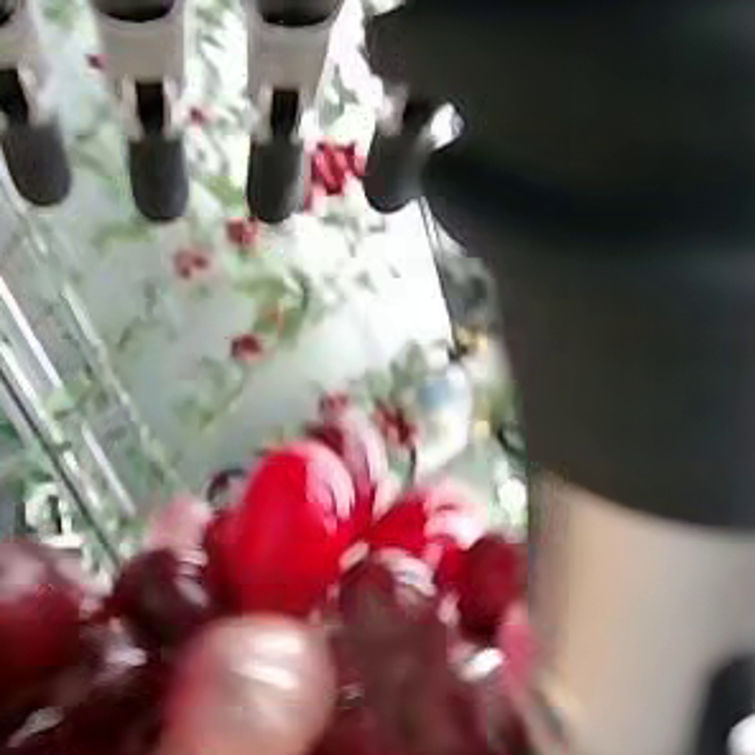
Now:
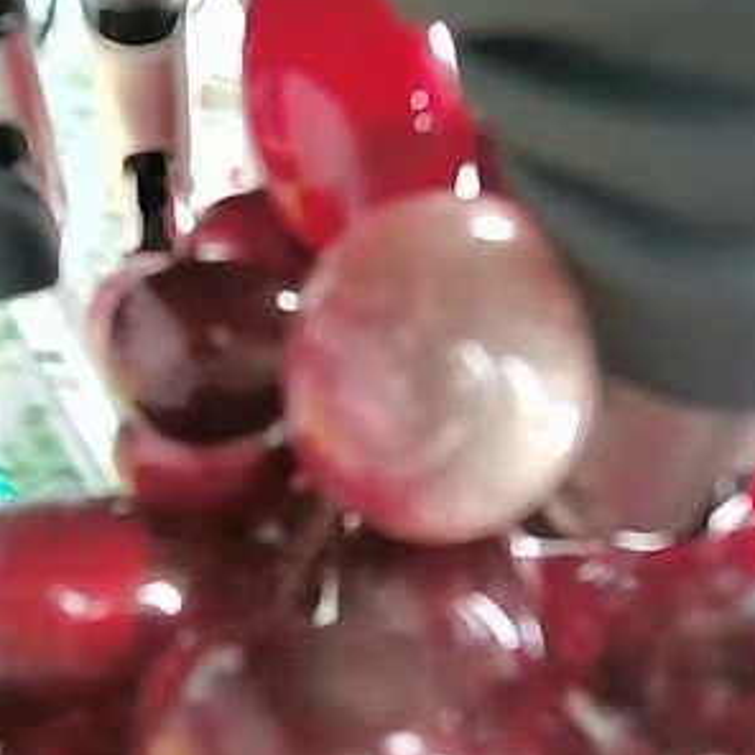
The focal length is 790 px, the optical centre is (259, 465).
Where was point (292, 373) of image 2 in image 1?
moved
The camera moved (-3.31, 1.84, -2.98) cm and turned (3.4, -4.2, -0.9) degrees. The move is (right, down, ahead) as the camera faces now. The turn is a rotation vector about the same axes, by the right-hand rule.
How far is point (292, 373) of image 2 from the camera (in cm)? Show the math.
Match in image 1: it moved, so can't triangulate
Depth by eye ≈ 7.8 cm
